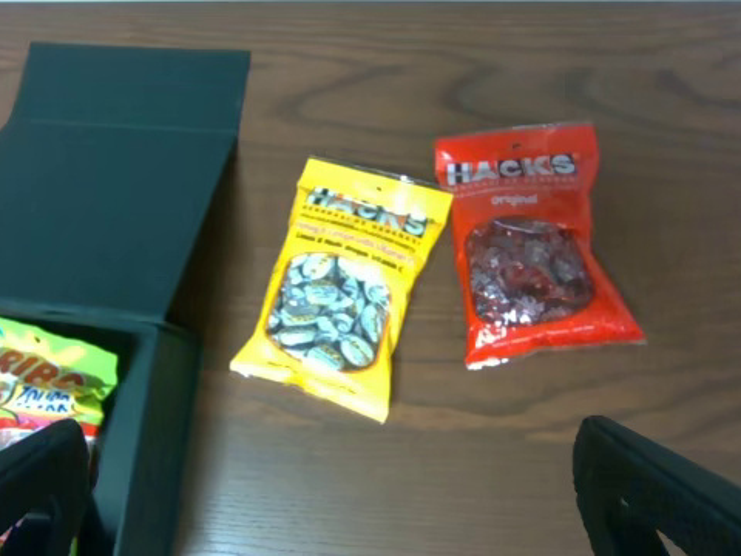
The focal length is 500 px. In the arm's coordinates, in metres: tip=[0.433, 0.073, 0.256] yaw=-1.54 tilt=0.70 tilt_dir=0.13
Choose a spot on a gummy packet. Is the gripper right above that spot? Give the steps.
Gummy packet: at (517, 172)
Where the gripper would land: (353, 424)
Offset right in the picture ≈ 0.118 m
Offset up in the picture ≈ 0.174 m
Picture right, in the arm's axes = (cos(yaw), sin(yaw)) = (cos(-1.54), sin(-1.54)) = (0.031, -1.000)
Picture up, in the arm's axes = (-sin(yaw), cos(yaw)) = (1.000, 0.031)
Move = offset right · picture right + offset up · picture up = 0.118 · (0.031, -1.000) + 0.174 · (1.000, 0.031) = (0.178, -0.113) m
Goal = tip + move = (0.433, 0.073) + (0.178, -0.113) = (0.611, -0.040) m
Distance to move = √(0.178² + (-0.113)²) = 0.211 m
Lined up (within 0.02 m)? 0.211 ≥ 0.02, so no
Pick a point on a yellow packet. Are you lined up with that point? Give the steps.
Yellow packet: at (366, 218)
Where the gripper would land: (353, 424)
Offset right in the picture ≈ 0.010 m
Offset up in the picture ≈ 0.143 m
Picture right, in the arm's axes = (cos(yaw), sin(yaw)) = (cos(-1.54), sin(-1.54)) = (0.031, -1.000)
Picture up, in the arm's axes = (-sin(yaw), cos(yaw)) = (1.000, 0.031)
Move = offset right · picture right + offset up · picture up = 0.010 · (0.031, -1.000) + 0.143 · (1.000, 0.031) = (0.143, -0.006) m
Goal = tip + move = (0.433, 0.073) + (0.143, -0.006) = (0.576, 0.067) m
Distance to move = √(0.143² + (-0.006)²) = 0.143 m
Lined up (within 0.02 m)? 0.143 ≥ 0.02, so no
